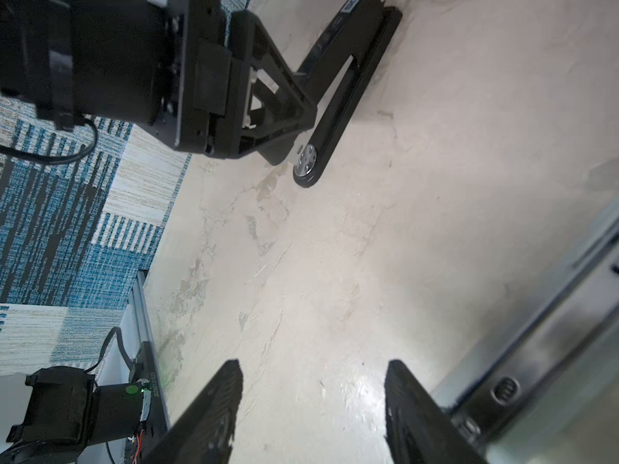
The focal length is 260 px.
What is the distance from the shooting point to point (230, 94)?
0.126 m

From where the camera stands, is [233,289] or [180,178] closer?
[233,289]

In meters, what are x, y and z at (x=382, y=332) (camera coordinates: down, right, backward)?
(0.057, 0.045, -0.160)

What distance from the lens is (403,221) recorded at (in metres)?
0.166

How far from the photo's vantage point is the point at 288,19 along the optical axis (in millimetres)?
354

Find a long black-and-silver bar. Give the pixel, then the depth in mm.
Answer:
(548, 321), 93 mm

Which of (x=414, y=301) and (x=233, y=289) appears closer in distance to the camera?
(x=414, y=301)

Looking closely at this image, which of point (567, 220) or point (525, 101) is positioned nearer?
point (567, 220)

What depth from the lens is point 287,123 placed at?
175 mm

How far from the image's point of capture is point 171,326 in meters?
0.396

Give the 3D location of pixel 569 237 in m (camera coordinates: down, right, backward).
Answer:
(0.002, 0.111, -0.109)

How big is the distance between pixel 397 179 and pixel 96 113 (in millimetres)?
165

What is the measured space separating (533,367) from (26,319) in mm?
790

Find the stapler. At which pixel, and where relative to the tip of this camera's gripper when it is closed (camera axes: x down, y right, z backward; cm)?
(343, 92), offset (-16.2, 2.9, -12.8)

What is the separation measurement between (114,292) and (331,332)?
0.628 meters

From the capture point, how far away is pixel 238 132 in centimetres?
13.3

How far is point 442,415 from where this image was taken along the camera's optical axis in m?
0.069

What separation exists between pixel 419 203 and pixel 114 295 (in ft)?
2.304

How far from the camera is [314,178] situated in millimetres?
233
